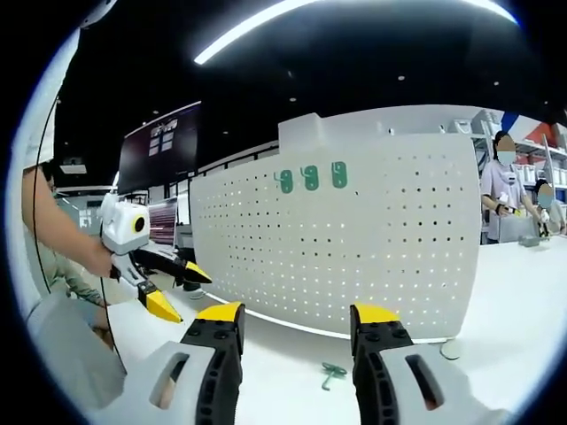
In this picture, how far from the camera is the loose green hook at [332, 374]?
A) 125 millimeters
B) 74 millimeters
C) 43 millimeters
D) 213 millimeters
D) 213 millimeters

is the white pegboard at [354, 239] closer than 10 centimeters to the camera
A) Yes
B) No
B) No

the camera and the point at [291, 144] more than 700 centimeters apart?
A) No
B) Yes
A) No

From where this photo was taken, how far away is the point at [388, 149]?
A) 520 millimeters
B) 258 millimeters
B) 258 millimeters

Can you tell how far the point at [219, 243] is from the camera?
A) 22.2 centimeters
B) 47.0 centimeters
B) 47.0 centimeters

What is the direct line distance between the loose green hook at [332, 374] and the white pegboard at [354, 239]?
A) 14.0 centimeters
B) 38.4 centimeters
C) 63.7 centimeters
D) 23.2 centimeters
D) 23.2 centimeters

